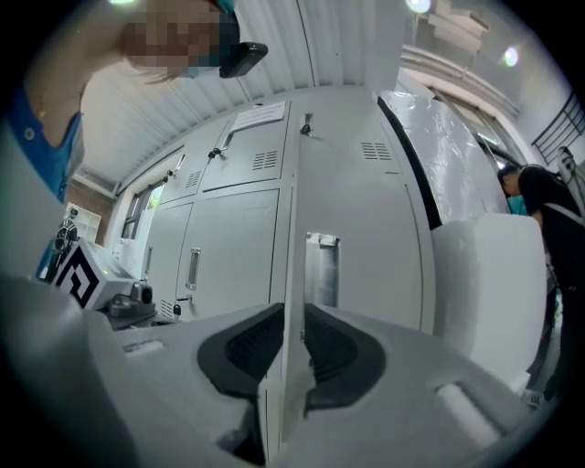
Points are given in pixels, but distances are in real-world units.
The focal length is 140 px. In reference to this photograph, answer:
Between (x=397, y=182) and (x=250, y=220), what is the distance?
0.344 metres

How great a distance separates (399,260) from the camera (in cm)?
21.5

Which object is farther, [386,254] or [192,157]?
[192,157]

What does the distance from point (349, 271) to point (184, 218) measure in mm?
488

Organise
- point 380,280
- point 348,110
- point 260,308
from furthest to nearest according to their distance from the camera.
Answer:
point 348,110 → point 380,280 → point 260,308

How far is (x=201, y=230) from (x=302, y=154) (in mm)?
341

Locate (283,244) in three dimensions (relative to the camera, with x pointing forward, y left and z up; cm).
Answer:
(27.6, 1.9, -2.2)

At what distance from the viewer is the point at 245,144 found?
40.2 cm

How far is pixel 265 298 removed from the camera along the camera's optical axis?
254 mm

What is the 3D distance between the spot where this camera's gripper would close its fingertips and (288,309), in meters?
0.158

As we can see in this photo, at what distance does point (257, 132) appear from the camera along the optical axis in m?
0.409

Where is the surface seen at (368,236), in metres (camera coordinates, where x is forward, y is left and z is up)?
(0.241, -0.142, -0.005)

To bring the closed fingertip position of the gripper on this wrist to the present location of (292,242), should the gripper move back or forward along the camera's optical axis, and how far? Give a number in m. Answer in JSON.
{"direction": "forward", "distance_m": 0.166}

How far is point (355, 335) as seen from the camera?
0.184ft

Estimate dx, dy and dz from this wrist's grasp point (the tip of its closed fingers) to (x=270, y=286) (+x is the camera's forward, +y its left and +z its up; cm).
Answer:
(15.2, 3.9, -5.1)

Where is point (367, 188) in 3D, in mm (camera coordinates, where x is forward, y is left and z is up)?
(267, -159, 96)

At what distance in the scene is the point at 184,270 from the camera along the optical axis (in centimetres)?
32.1

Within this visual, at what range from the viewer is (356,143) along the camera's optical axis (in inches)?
12.12

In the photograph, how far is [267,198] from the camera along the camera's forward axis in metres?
0.316

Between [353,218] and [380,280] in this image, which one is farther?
[353,218]

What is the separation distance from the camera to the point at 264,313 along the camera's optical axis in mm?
88

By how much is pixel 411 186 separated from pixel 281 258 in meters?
0.328

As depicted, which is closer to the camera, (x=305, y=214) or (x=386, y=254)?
(x=386, y=254)

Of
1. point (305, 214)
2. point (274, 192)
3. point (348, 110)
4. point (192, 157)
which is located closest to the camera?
point (305, 214)

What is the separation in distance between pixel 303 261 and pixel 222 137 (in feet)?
1.896

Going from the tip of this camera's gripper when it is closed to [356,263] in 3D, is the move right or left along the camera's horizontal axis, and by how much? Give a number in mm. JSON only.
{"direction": "right", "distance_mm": 120}

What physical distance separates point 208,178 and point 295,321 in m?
0.476
